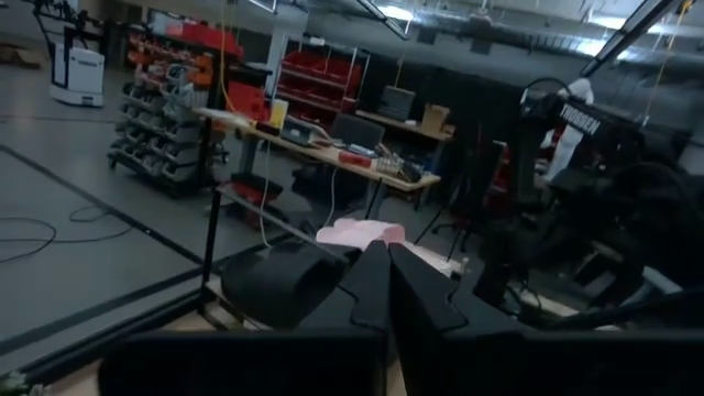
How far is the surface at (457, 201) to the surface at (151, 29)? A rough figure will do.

3.5 m

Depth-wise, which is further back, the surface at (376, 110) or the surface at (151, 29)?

the surface at (376, 110)

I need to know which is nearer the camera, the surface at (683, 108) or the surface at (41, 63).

the surface at (683, 108)

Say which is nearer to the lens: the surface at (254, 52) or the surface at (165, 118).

the surface at (165, 118)

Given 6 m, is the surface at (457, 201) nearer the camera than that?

yes

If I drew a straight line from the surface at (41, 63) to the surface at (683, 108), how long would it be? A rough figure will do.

8.3 m

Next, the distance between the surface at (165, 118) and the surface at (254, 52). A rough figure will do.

2.4 m

